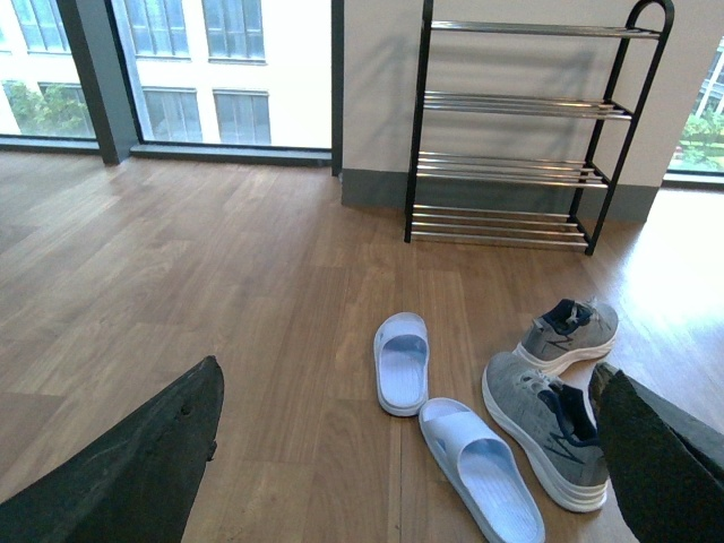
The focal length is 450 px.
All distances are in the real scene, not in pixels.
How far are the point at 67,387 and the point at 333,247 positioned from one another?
2.162 ft

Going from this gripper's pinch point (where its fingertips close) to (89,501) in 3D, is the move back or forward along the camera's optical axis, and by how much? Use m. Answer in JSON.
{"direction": "back", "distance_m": 0.042}

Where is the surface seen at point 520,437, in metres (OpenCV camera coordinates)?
(0.235, 0.235, 0.663)

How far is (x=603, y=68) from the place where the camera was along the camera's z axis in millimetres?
1097

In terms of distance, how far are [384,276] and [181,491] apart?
3.219 ft

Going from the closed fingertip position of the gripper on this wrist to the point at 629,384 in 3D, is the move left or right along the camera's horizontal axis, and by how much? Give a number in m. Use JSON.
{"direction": "right", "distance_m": 0.044}

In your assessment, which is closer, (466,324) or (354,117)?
(466,324)

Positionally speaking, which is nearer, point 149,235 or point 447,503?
point 447,503

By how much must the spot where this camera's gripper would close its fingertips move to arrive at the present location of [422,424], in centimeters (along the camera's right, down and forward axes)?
(8.3, 19.9, 57.6)

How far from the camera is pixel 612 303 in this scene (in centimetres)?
97.5

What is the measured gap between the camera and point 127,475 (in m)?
0.066

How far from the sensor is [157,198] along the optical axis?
1.460 metres

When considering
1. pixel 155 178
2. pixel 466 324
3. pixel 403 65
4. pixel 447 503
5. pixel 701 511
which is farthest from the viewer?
pixel 155 178

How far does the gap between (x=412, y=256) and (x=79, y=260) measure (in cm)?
82.0

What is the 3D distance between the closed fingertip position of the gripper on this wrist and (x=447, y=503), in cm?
56.9

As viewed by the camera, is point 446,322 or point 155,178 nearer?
point 446,322

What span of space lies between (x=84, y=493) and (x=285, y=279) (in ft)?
3.235

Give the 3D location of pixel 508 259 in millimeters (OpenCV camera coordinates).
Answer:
(371, -46, 1139)

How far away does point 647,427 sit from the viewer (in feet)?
0.262

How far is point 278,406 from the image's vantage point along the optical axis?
72.0 cm

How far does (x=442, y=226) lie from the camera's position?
126.8 centimetres

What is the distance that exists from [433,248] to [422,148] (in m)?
0.304

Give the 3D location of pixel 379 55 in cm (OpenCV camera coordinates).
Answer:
(4.6, -57.3, 116.0)

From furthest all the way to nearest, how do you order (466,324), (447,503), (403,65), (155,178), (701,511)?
(155,178), (403,65), (466,324), (447,503), (701,511)

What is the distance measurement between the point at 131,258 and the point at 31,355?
35.7 centimetres

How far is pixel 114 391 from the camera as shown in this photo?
0.738 meters

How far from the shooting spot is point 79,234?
122.0 cm
